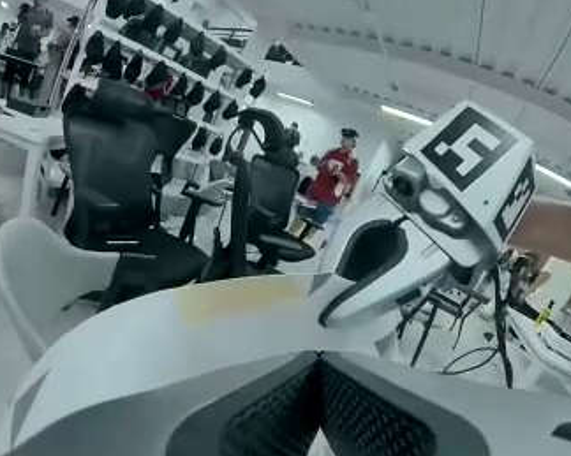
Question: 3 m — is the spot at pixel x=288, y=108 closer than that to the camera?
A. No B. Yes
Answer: A.

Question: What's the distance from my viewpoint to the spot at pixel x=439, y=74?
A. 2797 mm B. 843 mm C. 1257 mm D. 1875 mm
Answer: A.

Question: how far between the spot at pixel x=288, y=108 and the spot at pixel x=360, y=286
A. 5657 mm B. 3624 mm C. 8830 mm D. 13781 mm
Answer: A.

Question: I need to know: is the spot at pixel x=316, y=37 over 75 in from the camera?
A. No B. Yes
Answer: B.

